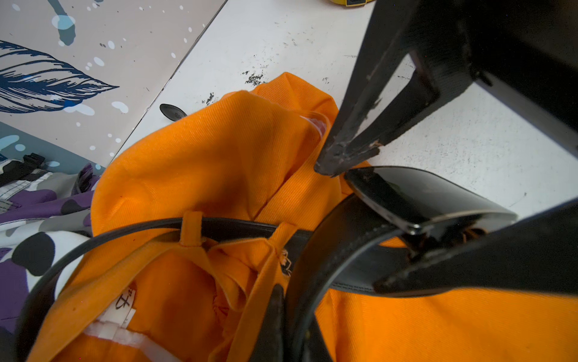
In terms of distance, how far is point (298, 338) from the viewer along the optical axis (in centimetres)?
6.4

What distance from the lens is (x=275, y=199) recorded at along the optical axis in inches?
5.74

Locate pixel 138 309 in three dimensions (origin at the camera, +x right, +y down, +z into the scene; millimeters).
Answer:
(-109, 91, 149)

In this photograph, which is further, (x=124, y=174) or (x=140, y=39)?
(x=140, y=39)

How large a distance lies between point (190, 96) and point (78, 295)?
1.169 ft

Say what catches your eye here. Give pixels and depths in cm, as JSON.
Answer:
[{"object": "orange trousers", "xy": [219, 157], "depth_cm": 16.1}]

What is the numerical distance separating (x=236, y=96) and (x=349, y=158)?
8.9 centimetres

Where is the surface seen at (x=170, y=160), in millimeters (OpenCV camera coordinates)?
(-86, -12, 150)

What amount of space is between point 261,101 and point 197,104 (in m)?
0.287

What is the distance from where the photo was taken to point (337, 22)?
1.170ft

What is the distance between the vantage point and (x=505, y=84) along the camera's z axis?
7.5cm

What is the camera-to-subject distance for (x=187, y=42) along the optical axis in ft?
1.633

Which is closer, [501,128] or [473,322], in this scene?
[473,322]

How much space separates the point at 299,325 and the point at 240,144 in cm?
11.9

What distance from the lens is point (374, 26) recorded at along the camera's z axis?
2.73 inches

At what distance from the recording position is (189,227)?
0.129 meters

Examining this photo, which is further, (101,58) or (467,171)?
(101,58)

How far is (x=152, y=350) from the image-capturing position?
141 mm
